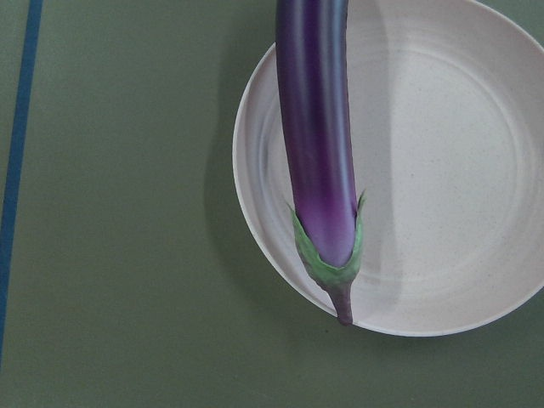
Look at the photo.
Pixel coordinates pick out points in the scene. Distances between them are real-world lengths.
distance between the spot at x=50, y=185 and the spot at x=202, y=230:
0.113 m
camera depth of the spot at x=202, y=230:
0.273 m
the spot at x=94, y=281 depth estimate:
0.270 m
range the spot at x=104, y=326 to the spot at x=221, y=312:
0.080 m
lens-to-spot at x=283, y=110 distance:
0.235 m
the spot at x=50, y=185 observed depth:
0.278 m
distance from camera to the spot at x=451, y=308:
0.246 m
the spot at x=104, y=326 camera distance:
0.266 m
